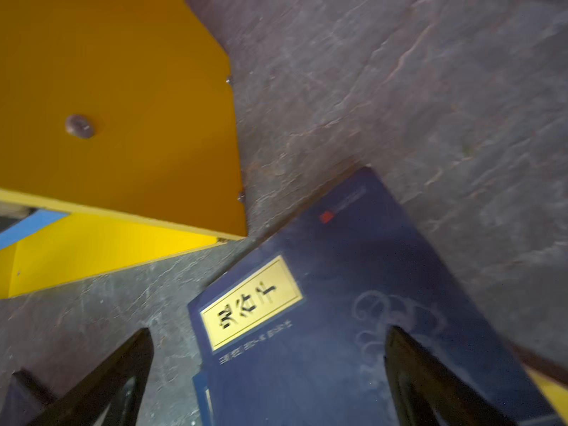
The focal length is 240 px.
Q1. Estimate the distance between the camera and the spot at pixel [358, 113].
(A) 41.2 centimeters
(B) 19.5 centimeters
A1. (B) 19.5 centimeters

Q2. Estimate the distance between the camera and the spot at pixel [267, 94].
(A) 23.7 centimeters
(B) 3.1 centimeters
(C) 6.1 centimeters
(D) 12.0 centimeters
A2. (A) 23.7 centimeters

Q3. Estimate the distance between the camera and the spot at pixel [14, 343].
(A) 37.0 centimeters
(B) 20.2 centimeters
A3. (A) 37.0 centimeters

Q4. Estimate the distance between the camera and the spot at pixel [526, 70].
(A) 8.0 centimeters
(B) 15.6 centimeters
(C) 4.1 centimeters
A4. (B) 15.6 centimeters

